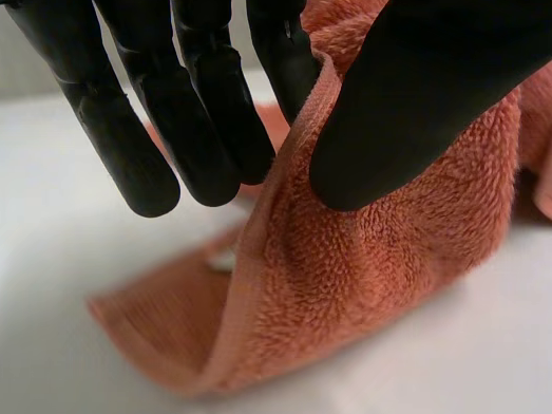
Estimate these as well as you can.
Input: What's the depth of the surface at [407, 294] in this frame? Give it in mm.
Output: 145 millimetres
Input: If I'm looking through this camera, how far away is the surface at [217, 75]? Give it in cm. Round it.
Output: 14 centimetres
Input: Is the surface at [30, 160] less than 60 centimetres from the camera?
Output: yes
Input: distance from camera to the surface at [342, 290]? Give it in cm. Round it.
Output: 13 centimetres
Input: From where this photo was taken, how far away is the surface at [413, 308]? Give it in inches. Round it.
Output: 6 inches
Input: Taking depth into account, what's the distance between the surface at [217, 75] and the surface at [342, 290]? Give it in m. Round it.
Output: 0.08 metres
